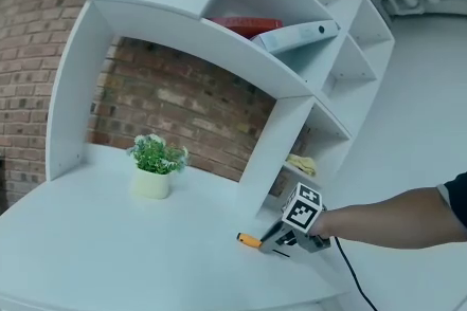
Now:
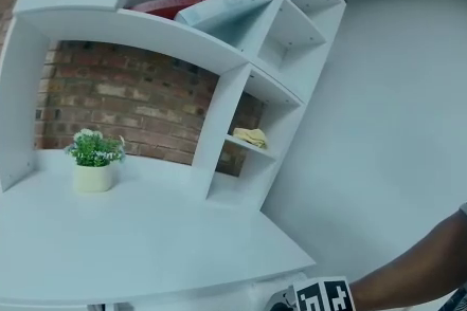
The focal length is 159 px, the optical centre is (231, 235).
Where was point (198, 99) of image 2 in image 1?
[252, 119]
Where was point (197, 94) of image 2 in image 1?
[252, 114]
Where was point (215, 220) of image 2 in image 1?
hidden
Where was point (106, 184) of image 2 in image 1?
[163, 192]
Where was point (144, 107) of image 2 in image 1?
[201, 119]
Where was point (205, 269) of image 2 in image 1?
[269, 290]
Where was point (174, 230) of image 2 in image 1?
[235, 248]
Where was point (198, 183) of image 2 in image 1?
[248, 203]
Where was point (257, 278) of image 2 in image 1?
[308, 301]
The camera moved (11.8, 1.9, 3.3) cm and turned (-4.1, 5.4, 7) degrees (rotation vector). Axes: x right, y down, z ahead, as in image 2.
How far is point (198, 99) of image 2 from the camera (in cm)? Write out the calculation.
Match in image 1: (252, 119)
Lens distortion: too large to triangulate
Depth by eye: about 59.3 cm
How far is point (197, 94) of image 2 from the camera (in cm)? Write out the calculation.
Match in image 1: (252, 114)
Lens distortion: too large to triangulate
Depth by eye: about 57.4 cm
